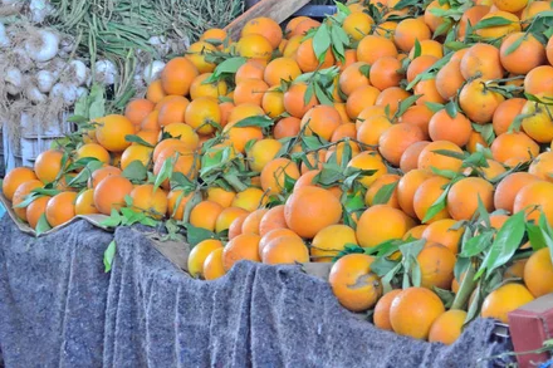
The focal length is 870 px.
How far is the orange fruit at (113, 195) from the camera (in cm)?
214.1
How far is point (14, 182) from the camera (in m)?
2.525
